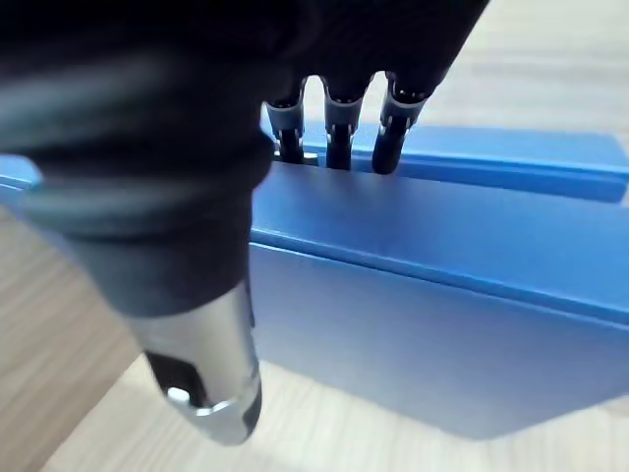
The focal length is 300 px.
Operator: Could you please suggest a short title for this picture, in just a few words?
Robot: Robotic hand over a blue object
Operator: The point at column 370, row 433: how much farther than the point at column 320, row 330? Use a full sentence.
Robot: The depth gap between the point at column 320, row 330 and the farther point at column 370, row 433 is 7.4 centimetres.
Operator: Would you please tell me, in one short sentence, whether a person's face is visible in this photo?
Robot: No, there is no face visible in the photo.
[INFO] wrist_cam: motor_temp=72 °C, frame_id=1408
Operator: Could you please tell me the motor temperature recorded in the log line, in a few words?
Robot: 72 °C
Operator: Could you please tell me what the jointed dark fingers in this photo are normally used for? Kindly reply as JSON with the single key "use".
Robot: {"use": "gripping and handling objects"}
